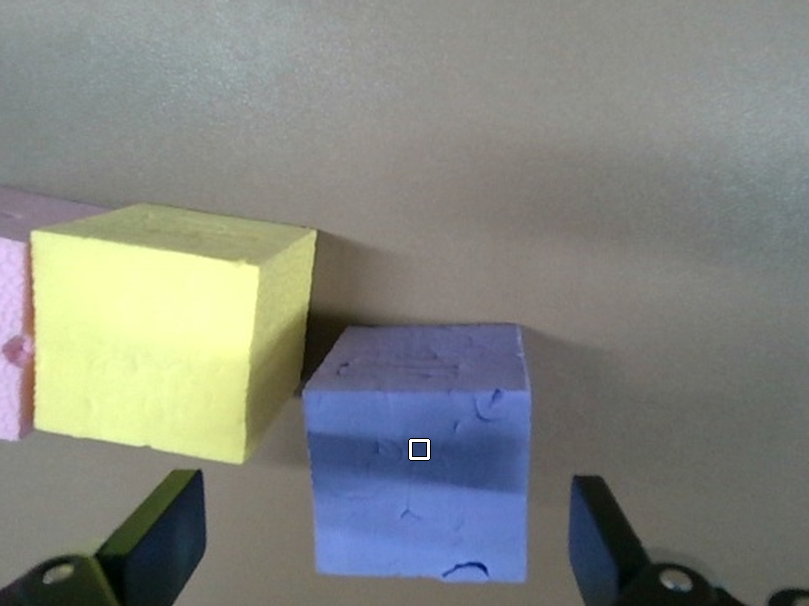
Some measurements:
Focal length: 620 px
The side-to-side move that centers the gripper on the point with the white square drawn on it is 0.3 in right.
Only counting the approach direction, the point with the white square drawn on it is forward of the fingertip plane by 0.3 in.
